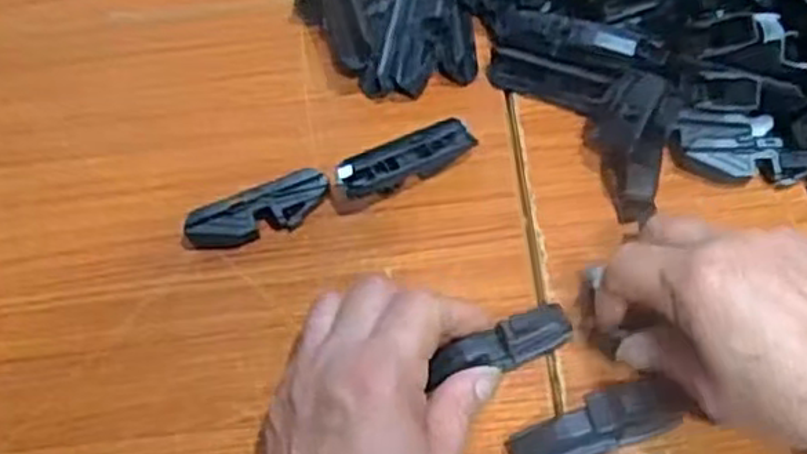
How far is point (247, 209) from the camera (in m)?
0.443
